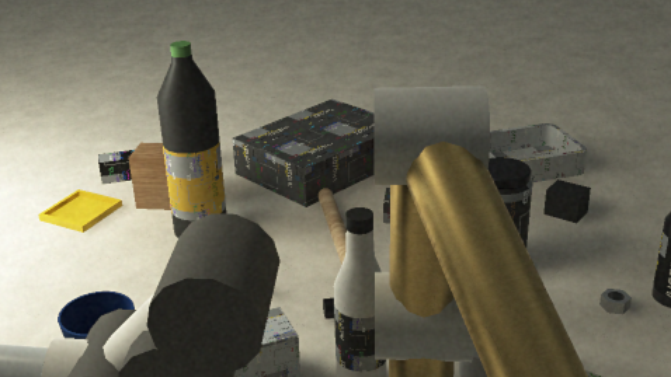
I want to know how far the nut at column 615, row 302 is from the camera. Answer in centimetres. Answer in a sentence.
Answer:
The nut at column 615, row 302 has a depth from the camera of 114 cm.
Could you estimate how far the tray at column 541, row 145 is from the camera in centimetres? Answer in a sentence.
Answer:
The tray at column 541, row 145 sits 160 cm from the camera.
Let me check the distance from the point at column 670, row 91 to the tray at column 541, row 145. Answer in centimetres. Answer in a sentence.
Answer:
From the point at column 670, row 91 to the tray at column 541, row 145 it is 40 cm.
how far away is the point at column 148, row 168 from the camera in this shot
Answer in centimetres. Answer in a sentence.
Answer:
The z-distance from the camera to the point at column 148, row 168 is 139 cm.
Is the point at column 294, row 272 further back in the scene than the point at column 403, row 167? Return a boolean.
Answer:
True
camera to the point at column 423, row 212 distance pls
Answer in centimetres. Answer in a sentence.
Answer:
By my estimate, the point at column 423, row 212 is 69 cm from the camera.
